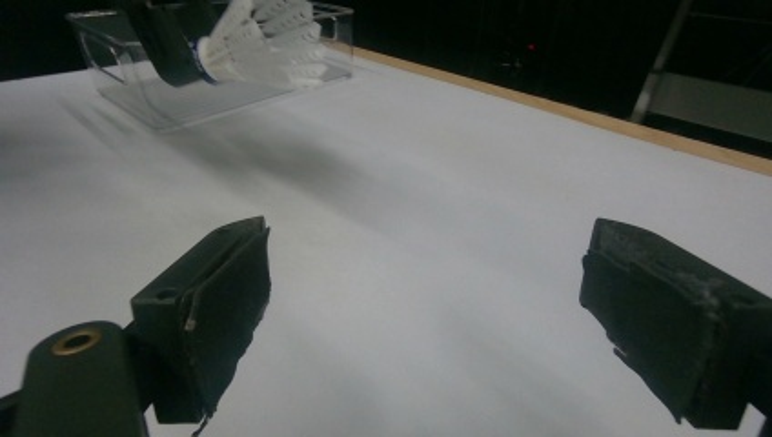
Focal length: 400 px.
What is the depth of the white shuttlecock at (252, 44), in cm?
21.9
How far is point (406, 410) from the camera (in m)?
0.161
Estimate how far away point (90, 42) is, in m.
0.376
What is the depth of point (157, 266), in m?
0.223
